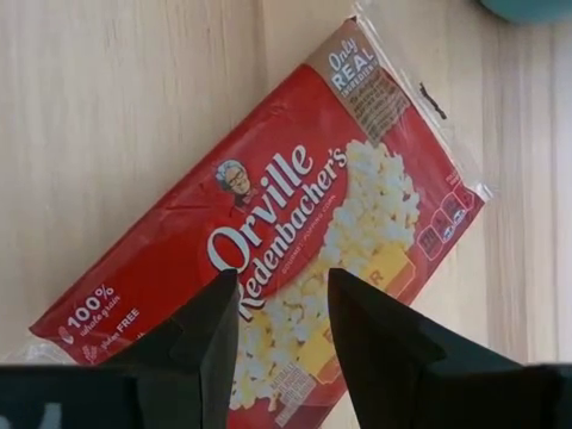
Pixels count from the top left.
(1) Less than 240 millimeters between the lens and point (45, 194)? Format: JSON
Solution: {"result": true}
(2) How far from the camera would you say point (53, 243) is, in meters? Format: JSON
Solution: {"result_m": 0.120}
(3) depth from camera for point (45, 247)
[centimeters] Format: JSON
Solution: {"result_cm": 11.9}
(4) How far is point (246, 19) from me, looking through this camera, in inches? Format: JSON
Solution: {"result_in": 5.8}
